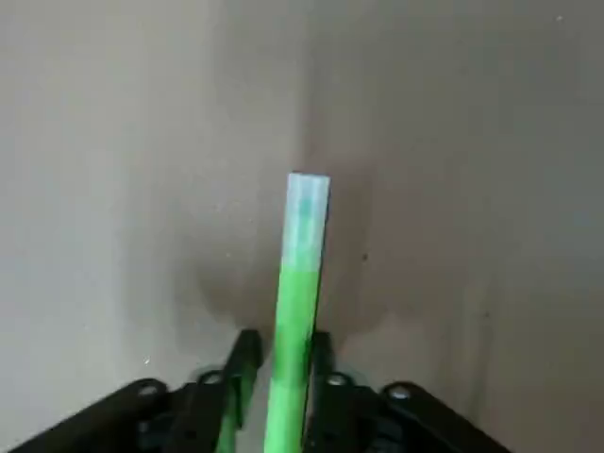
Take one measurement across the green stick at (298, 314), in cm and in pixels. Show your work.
Actual size ≈ 1.4 cm
Endpoints: (277, 312), (314, 316)
Size in the image = sqrt((314 - 277)^2 + (316 - 312)^2) = 37 px
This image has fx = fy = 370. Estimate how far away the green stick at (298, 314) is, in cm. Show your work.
Depth = focal length * actual size / size in the image = 370 * 1.4 / 37 = 14.0 cm
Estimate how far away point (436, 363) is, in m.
0.151
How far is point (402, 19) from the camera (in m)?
0.125
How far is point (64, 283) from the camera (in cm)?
14.8
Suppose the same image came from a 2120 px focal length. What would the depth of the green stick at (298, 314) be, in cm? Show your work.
Depth = focal length * actual size / size in the image = 2120 * 1.4 / 37 = 80.2 cm
